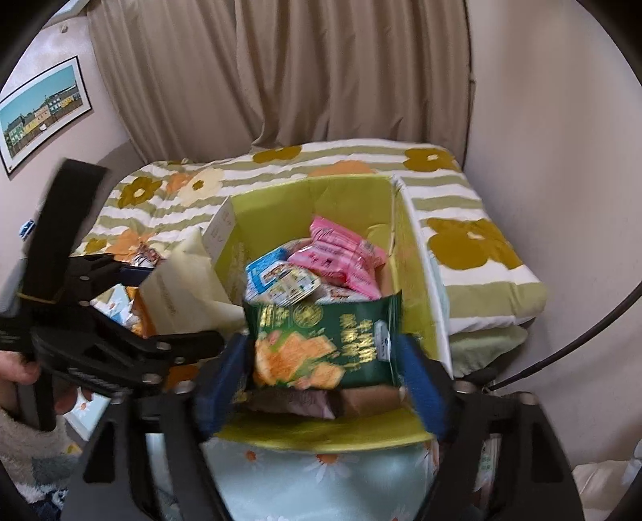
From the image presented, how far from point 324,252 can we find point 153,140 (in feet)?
5.888

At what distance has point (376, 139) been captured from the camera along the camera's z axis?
3.541ft

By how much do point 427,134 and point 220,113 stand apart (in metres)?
1.226

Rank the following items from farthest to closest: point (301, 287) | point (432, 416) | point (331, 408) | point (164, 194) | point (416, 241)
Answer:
point (164, 194), point (301, 287), point (416, 241), point (331, 408), point (432, 416)

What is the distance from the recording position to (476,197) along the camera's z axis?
707mm

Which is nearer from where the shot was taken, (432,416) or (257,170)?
(432,416)

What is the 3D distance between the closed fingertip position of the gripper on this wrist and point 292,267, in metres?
0.142

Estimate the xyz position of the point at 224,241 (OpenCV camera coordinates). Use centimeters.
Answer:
(-13.6, -4.6, 32.2)

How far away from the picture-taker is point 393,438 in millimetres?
125

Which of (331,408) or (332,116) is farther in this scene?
(332,116)

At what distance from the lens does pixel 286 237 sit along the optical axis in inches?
14.96

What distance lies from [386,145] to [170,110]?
1406 mm

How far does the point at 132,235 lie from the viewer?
88.4 centimetres

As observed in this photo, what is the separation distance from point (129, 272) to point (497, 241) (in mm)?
721

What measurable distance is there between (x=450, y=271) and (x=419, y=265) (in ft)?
1.122

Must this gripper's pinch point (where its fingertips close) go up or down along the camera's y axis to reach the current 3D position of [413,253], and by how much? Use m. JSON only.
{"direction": "up", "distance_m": 0.058}

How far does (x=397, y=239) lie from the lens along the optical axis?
1.068 ft

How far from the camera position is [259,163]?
1.114m

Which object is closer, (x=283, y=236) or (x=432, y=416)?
(x=432, y=416)

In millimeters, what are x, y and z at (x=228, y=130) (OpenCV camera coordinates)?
(-584, -902, 1262)

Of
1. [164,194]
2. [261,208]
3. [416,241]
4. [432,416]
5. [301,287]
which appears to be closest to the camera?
[432,416]

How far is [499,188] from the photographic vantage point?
772mm

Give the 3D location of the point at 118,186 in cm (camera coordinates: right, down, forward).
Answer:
(-127.0, -55.1, 107.1)

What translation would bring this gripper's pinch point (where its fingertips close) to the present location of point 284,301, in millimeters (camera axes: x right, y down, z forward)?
(-41, -7, 133)

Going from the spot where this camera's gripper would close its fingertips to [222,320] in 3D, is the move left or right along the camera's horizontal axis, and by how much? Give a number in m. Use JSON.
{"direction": "left", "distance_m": 0.063}

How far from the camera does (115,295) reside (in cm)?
43.4

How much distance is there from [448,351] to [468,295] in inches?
14.94
